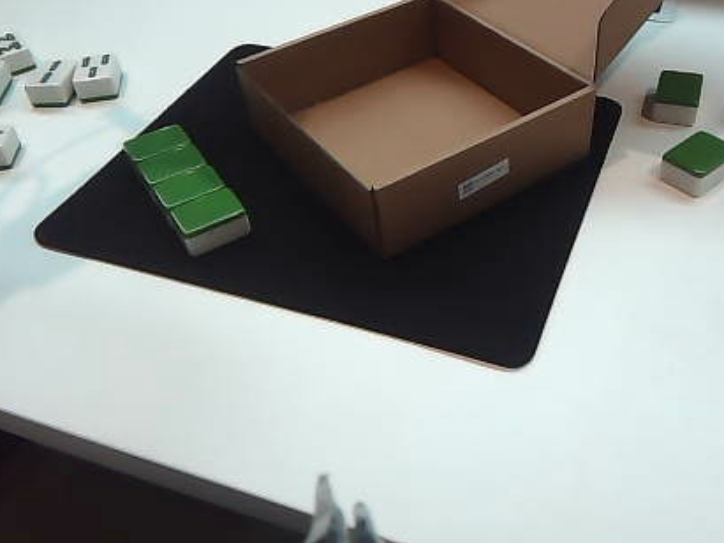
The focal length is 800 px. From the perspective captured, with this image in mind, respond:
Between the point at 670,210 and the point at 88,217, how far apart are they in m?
0.411

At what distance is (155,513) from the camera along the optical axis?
4.164 ft

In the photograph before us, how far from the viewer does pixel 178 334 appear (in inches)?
19.85

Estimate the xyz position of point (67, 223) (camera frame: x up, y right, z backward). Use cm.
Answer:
(3.5, -21.0, -59.2)

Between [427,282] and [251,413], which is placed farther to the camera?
[427,282]

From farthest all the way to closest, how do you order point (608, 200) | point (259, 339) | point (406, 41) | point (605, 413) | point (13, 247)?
point (406, 41) > point (13, 247) > point (608, 200) > point (259, 339) > point (605, 413)

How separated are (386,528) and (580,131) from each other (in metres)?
0.305

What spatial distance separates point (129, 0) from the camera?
85.4cm

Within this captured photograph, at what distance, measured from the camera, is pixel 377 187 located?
0.475 metres

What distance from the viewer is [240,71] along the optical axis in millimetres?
610

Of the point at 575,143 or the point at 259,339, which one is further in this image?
the point at 575,143

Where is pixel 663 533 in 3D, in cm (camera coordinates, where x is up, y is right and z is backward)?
(-12.2, 14.1, -37.6)

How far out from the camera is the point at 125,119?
27.09 inches

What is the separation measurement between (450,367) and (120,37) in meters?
0.525

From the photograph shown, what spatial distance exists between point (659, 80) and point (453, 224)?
0.221m

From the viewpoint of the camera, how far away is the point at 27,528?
127.3 cm

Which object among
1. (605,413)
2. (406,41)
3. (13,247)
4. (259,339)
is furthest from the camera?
(406,41)

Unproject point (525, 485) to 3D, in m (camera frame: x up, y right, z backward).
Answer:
(-0.106, 0.082, -0.403)

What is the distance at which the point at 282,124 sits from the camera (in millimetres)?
579

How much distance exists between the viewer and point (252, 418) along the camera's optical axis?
17.79 inches

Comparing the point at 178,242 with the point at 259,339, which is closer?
the point at 259,339

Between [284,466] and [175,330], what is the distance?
0.126 meters

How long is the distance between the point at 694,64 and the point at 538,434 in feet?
1.308
